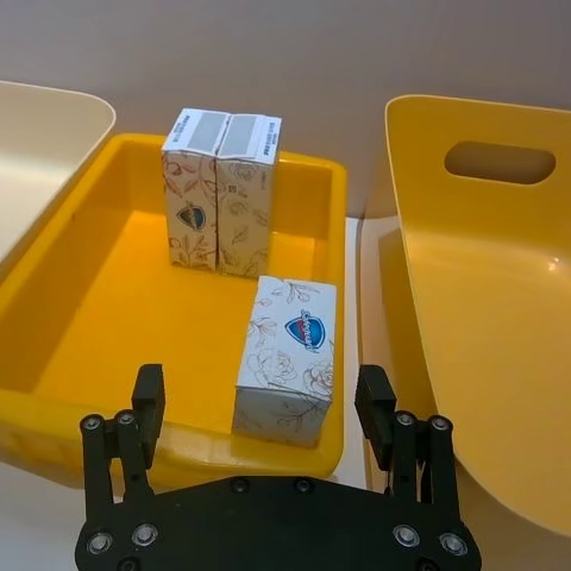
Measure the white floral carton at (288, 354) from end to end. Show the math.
Real size ~ 6.8 cm
Edge pixels: (278, 440), (297, 281)
Apparent size = sqrt((297 - 278)**2 + (440 - 281)**2) = 160 px
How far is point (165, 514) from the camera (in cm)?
11.4
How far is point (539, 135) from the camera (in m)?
0.338
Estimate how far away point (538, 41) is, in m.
0.305
